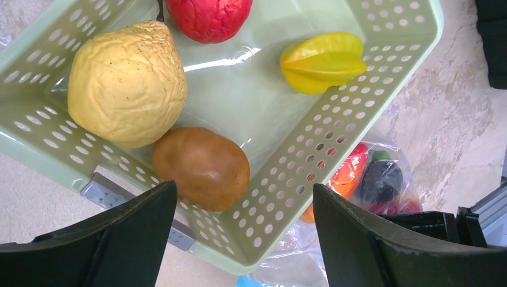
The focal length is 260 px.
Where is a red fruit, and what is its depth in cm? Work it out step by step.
Pixel: (208, 15)
Endpoints: (174, 21), (244, 21)
Span in the image = 244 - 174 = 70 px
True span: about 5.1 cm
Distance = focal length * true span / span in the image = 260 * 5.1 / 70 = 18.9 cm
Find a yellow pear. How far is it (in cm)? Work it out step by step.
Pixel: (127, 84)
Endpoints: (67, 107), (184, 71)
Span in the image = sqrt((184 - 67)^2 + (107 - 71)^2) = 122 px
True span: about 7.3 cm
Distance = focal length * true span / span in the image = 260 * 7.3 / 122 = 15.6 cm
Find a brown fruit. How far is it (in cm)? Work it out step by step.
Pixel: (200, 167)
Endpoints: (184, 200), (217, 134)
Span in the image = sqrt((217 - 184)^2 + (200 - 134)^2) = 74 px
True span: about 6.1 cm
Distance = focal length * true span / span in the image = 260 * 6.1 / 74 = 21.4 cm
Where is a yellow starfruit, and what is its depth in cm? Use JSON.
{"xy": [323, 61], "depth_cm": 22.9}
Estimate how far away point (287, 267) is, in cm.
34.9
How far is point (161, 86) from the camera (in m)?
0.159
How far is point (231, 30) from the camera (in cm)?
19.3
